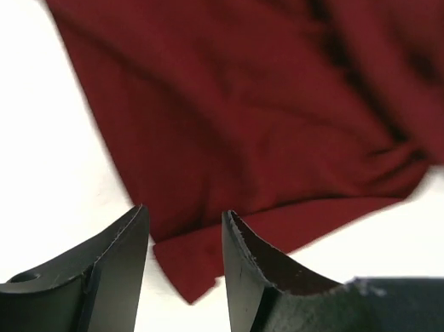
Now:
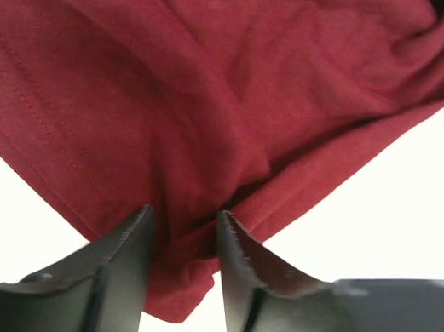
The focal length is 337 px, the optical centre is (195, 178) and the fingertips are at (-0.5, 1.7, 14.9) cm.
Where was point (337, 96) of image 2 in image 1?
[323, 177]
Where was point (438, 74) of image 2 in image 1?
[393, 182]
